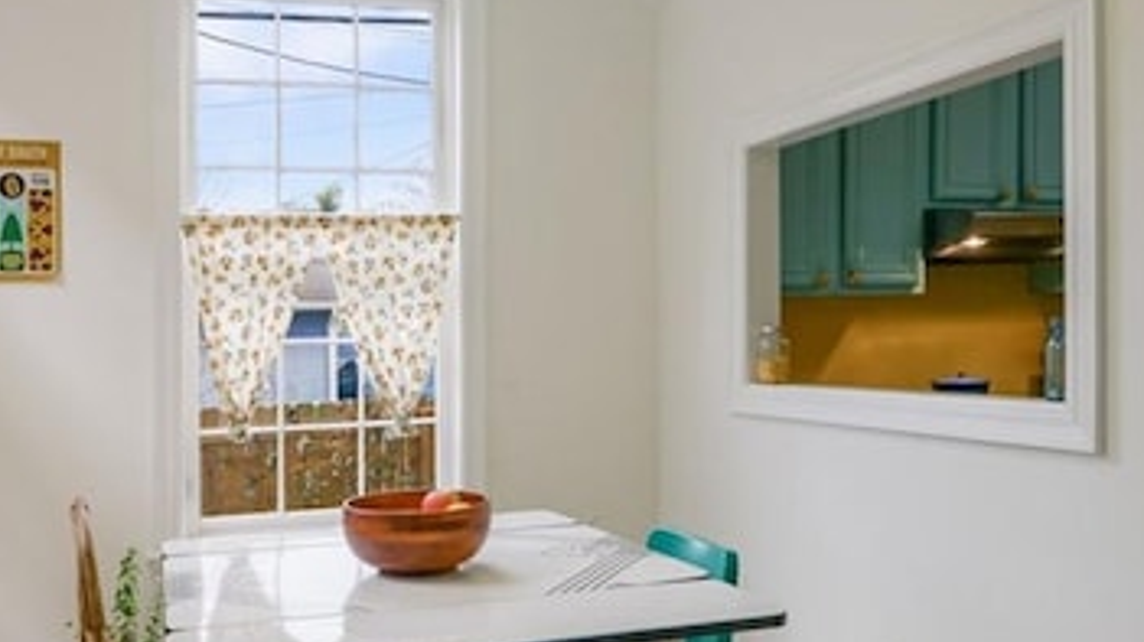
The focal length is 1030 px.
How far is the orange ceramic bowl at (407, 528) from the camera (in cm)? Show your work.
Opposite edges: (341, 525), (490, 525)
Physical size: about 28.8 cm
Size in pixels = 490 - 341 = 149 px
Depth = focal length * physical size / size in pixels = 1030 * 28.8 / 149 = 199.1 cm
